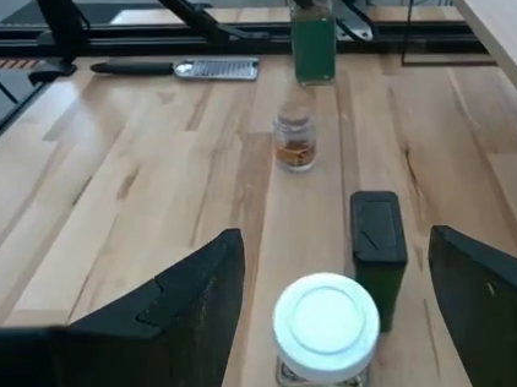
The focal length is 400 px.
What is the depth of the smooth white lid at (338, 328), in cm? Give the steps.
True size ≈ 4.3 cm
Edge pixels: (275, 328), (379, 328)
Size in pixels = 379 − 275 = 104 px
Distance from the camera = focal length × true size / size in pixels = 400 × 4.3 / 104 = 16.5 cm
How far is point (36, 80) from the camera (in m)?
0.551
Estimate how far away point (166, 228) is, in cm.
34.7
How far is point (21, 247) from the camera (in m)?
0.335
